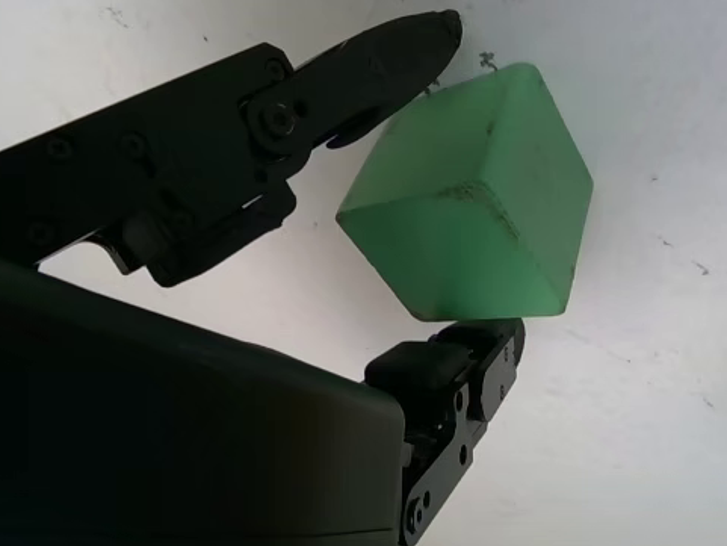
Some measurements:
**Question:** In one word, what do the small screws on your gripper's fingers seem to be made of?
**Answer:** Metal

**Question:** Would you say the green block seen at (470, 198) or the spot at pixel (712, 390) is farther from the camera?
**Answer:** The spot at pixel (712, 390)

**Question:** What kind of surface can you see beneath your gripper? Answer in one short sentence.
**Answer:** It is a pale, whitish surface with some small dark scuffs and marks.

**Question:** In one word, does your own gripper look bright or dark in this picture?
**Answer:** Dark

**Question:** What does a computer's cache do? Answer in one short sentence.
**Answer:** It keeps frequently used data close at hand so that it can be accessed faster.

